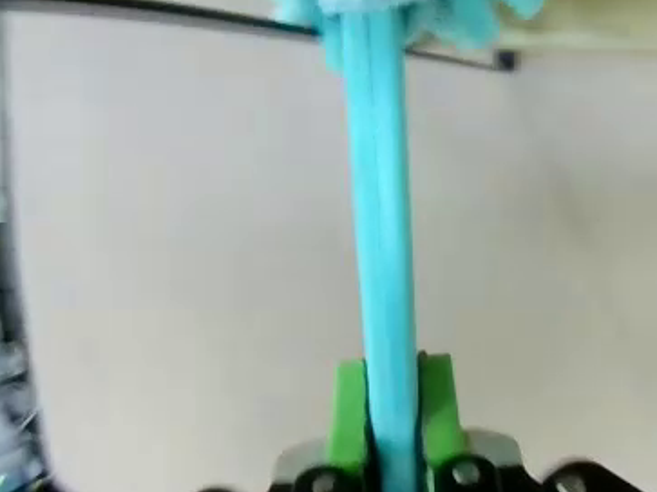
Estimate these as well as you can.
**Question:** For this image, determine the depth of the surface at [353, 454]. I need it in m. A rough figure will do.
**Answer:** 0.12 m

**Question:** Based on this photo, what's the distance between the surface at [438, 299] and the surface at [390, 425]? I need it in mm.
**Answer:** 246 mm

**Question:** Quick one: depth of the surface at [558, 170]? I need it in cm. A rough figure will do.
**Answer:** 32 cm

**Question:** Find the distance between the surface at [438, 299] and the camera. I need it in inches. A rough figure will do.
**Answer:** 14 in

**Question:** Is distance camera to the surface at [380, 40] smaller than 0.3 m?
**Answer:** yes

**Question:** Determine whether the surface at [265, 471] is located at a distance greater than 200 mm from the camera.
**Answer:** yes

